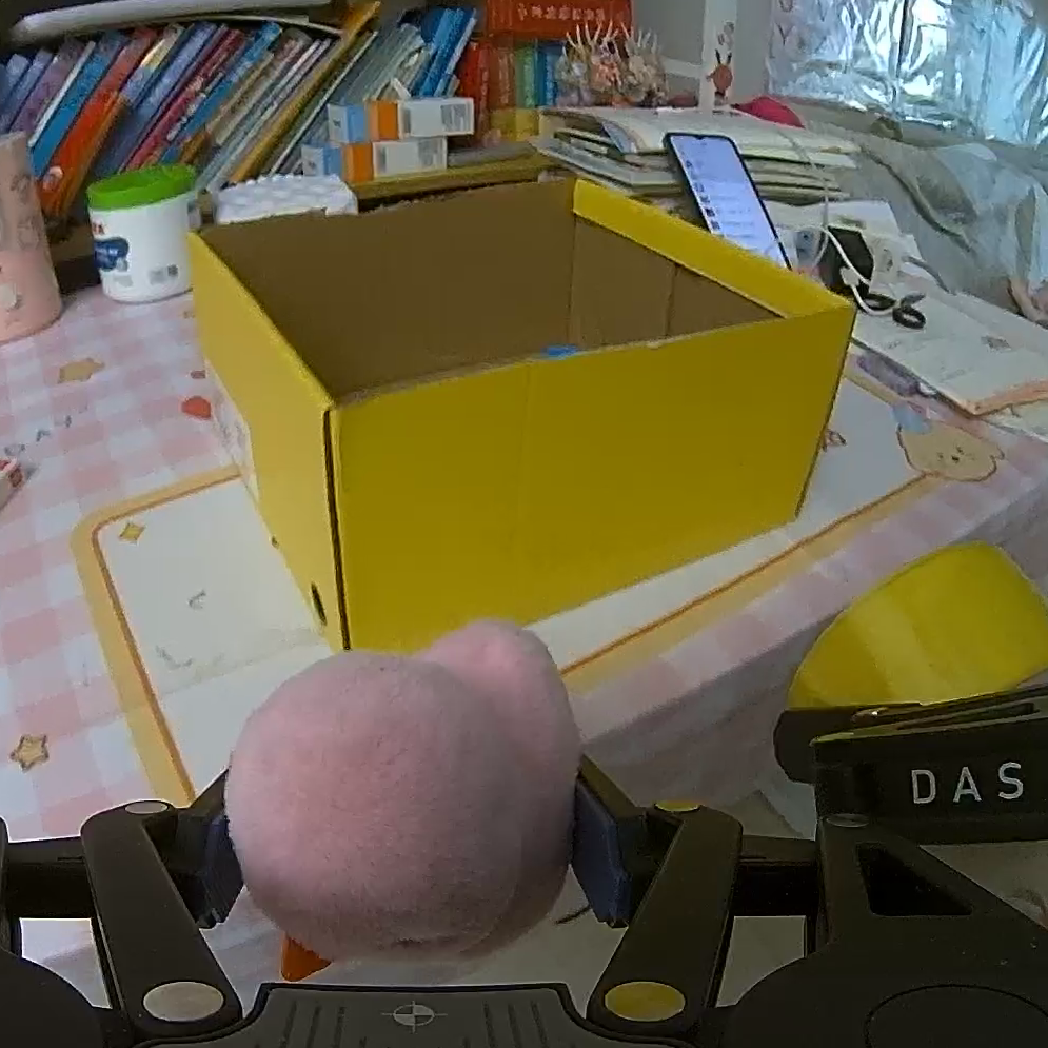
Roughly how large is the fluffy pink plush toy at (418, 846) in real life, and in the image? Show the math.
Real span ≈ 4.6 cm
Edge pixels: (374, 653), (444, 956)
Span in the image = √((444 - 374)² + (956 - 653)²) = 311 px
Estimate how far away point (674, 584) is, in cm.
33.1
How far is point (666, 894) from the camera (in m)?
0.079
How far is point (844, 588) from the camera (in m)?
0.329
